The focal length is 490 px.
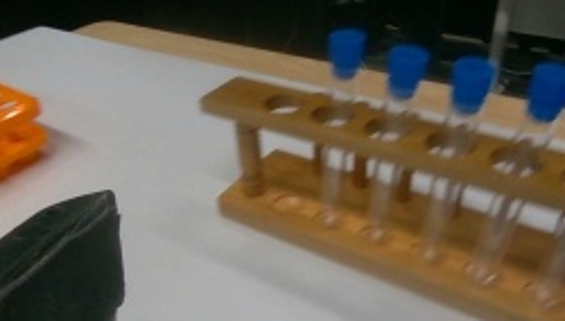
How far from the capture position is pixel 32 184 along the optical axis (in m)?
0.370

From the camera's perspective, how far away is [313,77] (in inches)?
21.31

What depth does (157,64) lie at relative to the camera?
1.794 ft

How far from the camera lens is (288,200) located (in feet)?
1.010

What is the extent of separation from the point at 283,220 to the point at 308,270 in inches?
1.33

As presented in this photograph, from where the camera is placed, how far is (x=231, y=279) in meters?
0.276

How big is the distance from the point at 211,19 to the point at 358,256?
5.048 feet

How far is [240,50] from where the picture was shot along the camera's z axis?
0.622 meters

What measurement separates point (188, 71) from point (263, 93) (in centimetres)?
27.1

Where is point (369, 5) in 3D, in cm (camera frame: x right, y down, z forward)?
(35.8, -63.0, 201.7)

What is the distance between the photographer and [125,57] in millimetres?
569

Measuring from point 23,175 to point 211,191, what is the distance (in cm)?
15.1

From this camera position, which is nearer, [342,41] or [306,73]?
[342,41]

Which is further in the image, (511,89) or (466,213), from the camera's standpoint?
(511,89)

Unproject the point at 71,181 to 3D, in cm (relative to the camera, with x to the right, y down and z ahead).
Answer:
(-15.5, 1.6, 37.0)

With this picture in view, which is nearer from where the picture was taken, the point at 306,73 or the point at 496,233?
the point at 496,233

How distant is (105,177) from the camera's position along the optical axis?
14.59 inches
